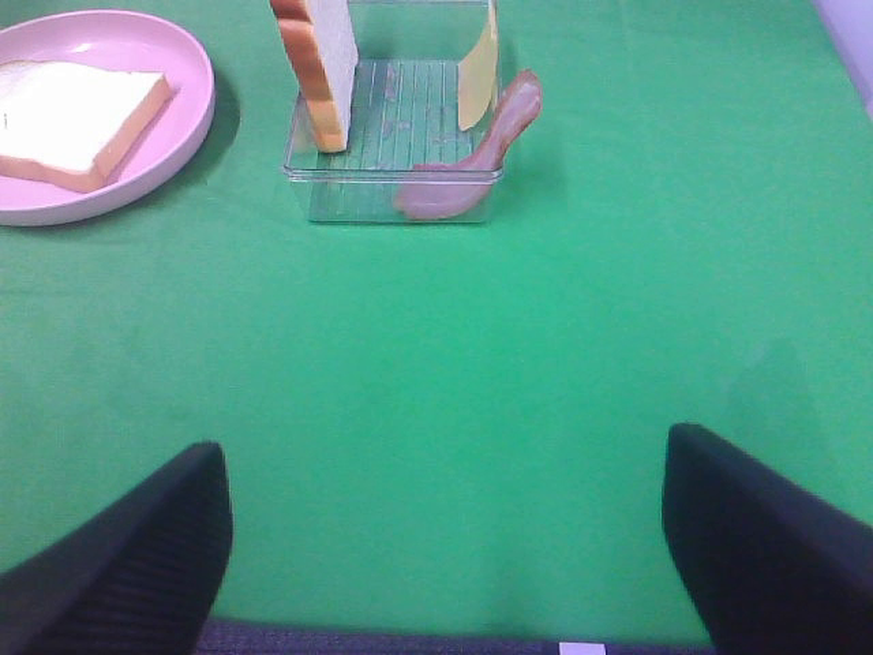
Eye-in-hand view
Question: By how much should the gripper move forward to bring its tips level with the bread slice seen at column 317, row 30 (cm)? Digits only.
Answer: 33.4

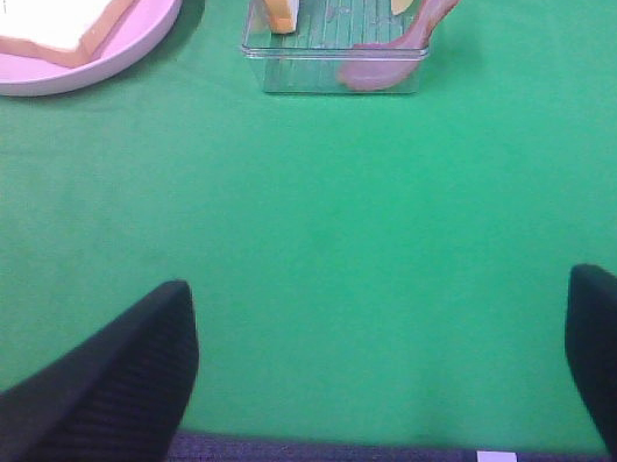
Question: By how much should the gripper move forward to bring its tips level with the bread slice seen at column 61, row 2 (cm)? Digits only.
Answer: 37.4

